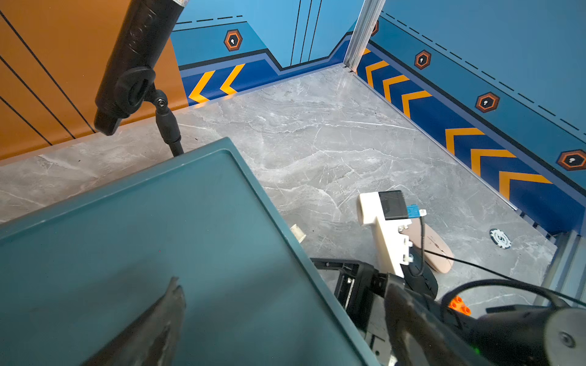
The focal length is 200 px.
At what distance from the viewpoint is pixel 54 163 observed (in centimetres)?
37.2

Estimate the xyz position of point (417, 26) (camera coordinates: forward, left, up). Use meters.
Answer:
(0.566, -0.360, 0.398)

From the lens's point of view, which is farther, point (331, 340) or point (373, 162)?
point (373, 162)

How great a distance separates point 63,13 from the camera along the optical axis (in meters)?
0.30

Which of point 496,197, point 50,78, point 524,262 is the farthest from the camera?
point 496,197

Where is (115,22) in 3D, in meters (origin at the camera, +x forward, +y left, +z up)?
(0.343, 0.287, 0.248)

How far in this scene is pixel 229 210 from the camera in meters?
0.14

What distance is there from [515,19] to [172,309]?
72.1 centimetres

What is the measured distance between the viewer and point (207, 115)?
494 millimetres

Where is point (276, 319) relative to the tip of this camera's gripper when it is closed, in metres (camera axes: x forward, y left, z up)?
(0.014, 0.006, -0.019)

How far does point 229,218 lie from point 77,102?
46.9 centimetres

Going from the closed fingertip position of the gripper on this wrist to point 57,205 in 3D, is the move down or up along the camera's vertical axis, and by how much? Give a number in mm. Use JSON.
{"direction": "up", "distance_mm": 37}

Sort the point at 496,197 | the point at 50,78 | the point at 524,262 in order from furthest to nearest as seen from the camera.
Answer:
1. the point at 496,197
2. the point at 524,262
3. the point at 50,78

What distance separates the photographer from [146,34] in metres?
0.18

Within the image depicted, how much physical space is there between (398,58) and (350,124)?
0.29 metres

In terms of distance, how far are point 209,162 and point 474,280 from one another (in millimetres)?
485

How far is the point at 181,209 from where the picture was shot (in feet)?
0.43

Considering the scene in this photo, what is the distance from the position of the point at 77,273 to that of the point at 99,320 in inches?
1.06

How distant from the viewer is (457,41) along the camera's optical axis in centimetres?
51.0

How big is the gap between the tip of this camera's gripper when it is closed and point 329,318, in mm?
37

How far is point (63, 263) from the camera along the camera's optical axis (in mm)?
107

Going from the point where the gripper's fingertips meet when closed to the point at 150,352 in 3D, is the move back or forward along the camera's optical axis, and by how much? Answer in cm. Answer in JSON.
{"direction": "back", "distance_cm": 2.3}

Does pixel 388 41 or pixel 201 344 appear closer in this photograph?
pixel 201 344

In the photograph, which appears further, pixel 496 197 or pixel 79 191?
pixel 496 197

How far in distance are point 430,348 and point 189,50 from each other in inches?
21.62

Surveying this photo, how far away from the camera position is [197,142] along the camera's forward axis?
0.45 m

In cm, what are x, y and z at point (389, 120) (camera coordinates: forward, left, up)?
(58.5, -29.3, 15.8)
